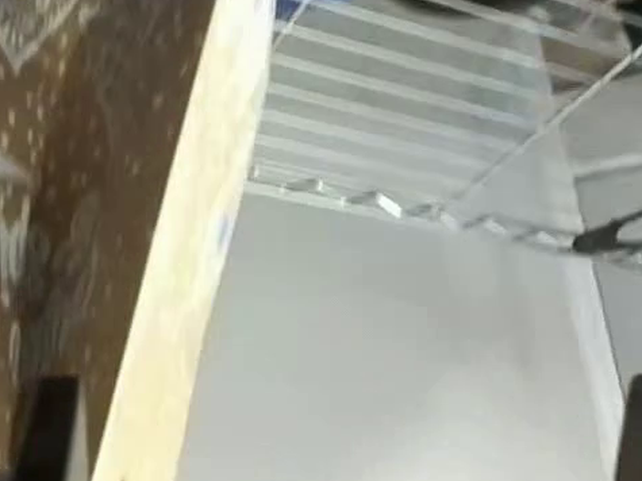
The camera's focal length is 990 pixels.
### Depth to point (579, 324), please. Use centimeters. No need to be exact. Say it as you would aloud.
One hundred thirty-two centimetres

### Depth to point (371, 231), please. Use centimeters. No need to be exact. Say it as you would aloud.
One hundred fourteen centimetres

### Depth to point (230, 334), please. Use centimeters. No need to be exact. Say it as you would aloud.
Ninety-five centimetres

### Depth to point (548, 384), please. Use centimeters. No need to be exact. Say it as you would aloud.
One hundred twenty-three centimetres

